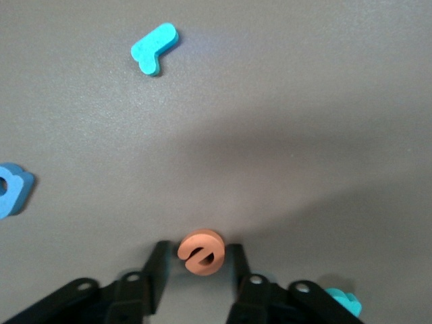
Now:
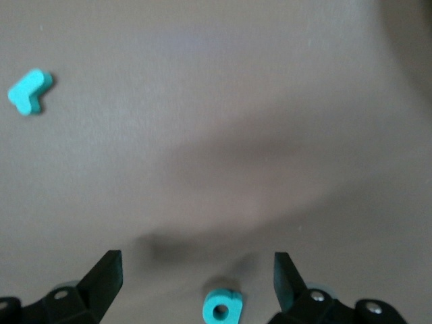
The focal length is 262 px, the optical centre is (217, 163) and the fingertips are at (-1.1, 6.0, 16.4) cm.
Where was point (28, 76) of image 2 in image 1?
[158, 31]
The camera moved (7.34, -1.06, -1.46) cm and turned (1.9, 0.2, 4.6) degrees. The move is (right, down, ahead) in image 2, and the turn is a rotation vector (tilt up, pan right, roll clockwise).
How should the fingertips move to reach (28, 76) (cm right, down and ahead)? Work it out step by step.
Match in image 1: (158, 31)
Lens distortion: small
Without the rotation = (158, 31) rotated by (-1.9, -0.2, -4.6) degrees = (148, 47)
Disparity in x = 148 - 28 = 120 px
Pixels from centre = 148 - 217 = -69 px
Depth = (focal length * move right - pixels from centre * move ahead) / disparity = (262 * 7.34 - (-69) * (-1.46)) / 120 = (1923.08 - 100.74) / 120 = 1822.34 / 120 = 15.2 cm
Right of the camera = (x - centre x) * depth / focal length = (28 - 217) * 15.2 / 262 = -11.0 cm
Down from the camera = (y - centre y) * depth / focal length = (76 - 163) * 15.2 / 262 = -5.0 cm
Offset = (right, down, depth) - fingertips = (-11.0, -5.0, 15.2) - (-1.1, 6.0, 16.4) = (-9.9, -11.0, -1.2) cm
Would the fingertips close on that exact spot? no
